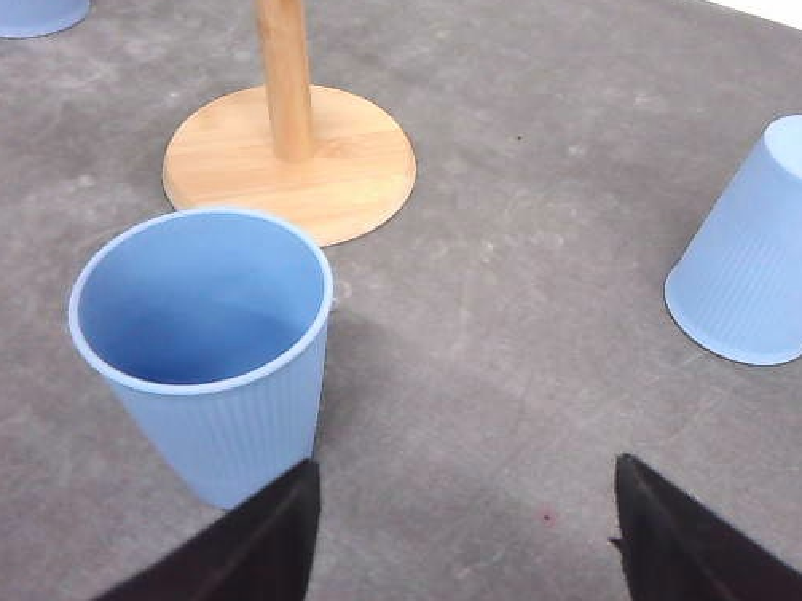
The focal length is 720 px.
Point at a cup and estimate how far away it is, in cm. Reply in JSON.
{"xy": [196, 311], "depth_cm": 29.3}
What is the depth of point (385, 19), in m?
0.58
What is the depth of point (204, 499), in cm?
30.4
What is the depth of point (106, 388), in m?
0.34
